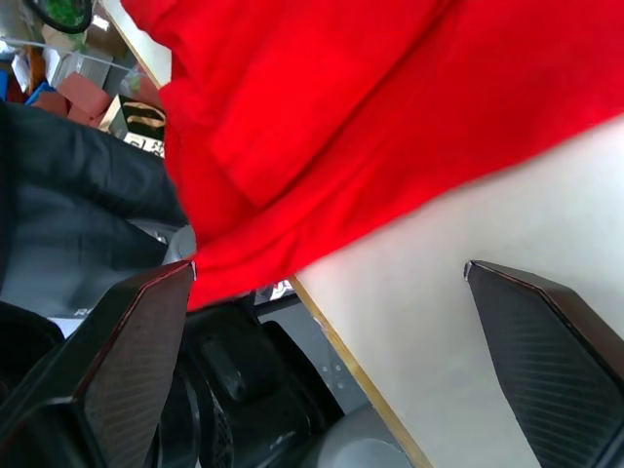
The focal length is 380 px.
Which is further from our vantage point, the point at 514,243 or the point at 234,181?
the point at 234,181

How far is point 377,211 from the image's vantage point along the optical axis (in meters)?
0.117

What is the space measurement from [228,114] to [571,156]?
104 mm

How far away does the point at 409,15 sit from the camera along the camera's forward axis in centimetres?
11.0

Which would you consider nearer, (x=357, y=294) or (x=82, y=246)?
(x=357, y=294)

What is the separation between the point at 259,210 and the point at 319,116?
0.125 feet

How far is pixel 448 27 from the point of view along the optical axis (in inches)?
4.04

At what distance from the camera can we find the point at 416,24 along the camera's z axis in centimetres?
10.9

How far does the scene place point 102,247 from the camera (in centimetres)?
64.2

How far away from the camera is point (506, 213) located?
9.6cm

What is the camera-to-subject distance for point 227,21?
0.149 m

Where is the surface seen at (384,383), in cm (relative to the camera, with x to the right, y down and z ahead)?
(2.1, 4.5, 11.1)

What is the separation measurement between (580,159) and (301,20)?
95mm

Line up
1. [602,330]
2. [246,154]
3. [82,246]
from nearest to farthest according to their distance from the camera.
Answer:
[602,330] < [246,154] < [82,246]

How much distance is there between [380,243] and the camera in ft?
0.388

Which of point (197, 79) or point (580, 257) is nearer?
point (580, 257)

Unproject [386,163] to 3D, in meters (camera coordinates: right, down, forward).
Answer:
(0.022, -0.020, 0.116)

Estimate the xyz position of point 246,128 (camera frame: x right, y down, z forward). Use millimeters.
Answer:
(-23, -35, 132)

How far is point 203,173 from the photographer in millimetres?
152

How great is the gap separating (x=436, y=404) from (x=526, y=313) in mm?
42

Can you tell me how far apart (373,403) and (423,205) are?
59 mm

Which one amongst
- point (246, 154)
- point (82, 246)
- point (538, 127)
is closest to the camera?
point (538, 127)

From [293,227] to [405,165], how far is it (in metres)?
0.041
